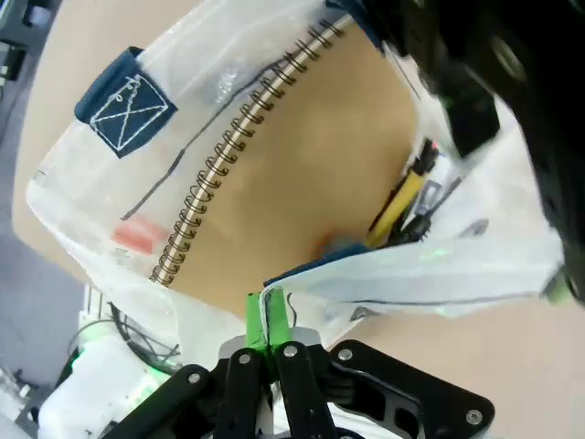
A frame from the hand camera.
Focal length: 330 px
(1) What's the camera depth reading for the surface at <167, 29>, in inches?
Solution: 13.5 in
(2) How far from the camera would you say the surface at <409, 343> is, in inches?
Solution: 14.7 in
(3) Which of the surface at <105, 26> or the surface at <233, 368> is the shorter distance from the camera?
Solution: The surface at <233, 368>
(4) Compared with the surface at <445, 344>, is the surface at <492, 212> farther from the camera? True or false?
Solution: False
